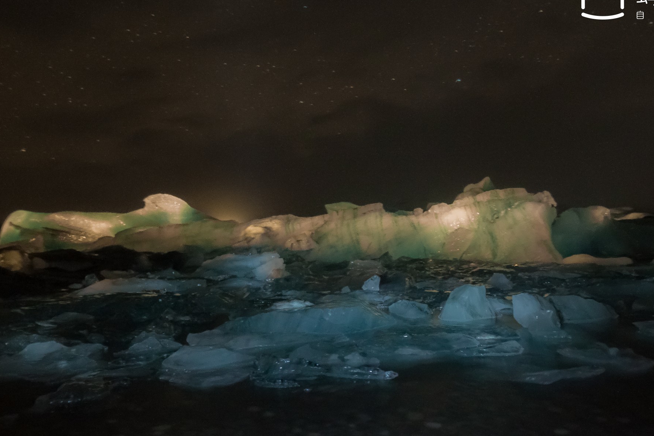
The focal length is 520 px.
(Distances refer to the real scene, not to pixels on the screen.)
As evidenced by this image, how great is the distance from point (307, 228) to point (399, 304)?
4.61 metres

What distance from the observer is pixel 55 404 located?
1675 mm

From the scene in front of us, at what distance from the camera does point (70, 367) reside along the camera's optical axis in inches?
83.4

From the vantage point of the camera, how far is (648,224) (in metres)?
7.46

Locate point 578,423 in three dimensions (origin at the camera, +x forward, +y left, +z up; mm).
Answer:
(1371, -681, -557)

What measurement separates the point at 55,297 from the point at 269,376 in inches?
120

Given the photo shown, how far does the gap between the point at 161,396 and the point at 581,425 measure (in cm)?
129

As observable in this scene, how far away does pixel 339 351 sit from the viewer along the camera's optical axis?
2.16 m

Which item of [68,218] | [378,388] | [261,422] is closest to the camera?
[261,422]

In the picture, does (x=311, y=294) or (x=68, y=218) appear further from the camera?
(x=68, y=218)

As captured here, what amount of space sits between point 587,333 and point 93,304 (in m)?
3.17

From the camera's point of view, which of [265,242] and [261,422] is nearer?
[261,422]

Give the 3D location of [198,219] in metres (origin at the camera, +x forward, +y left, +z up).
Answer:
(9.05, 2.22, -0.03)

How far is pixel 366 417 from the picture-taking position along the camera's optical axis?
1470mm

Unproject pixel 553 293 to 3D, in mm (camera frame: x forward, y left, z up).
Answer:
(3534, -1574, -522)

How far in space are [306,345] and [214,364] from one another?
39 centimetres

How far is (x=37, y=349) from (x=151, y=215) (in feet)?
22.6

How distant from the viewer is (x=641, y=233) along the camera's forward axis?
21.8ft

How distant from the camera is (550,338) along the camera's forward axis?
7.60ft

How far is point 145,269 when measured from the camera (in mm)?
5836

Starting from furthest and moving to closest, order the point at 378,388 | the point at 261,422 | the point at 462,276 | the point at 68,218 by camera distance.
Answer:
the point at 68,218 → the point at 462,276 → the point at 378,388 → the point at 261,422

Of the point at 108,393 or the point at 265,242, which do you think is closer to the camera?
the point at 108,393

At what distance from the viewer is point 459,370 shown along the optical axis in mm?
1904
